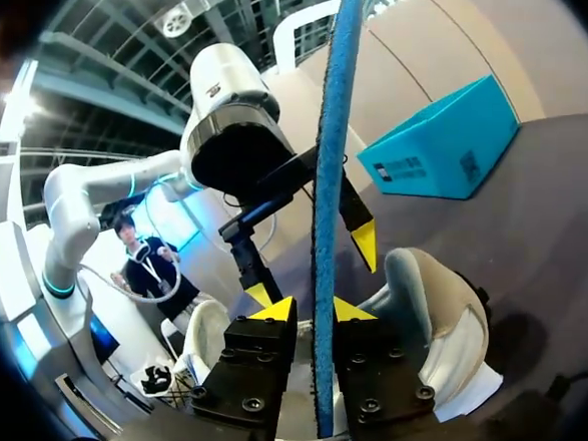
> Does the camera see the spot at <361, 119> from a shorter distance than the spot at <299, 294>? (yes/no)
No
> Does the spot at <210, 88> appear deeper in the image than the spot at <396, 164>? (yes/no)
No
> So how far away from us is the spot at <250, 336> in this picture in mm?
75 millimetres
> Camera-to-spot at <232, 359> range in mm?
67 millimetres
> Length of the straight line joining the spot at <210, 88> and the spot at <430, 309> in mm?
278 millimetres
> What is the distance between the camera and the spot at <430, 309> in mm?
75 millimetres
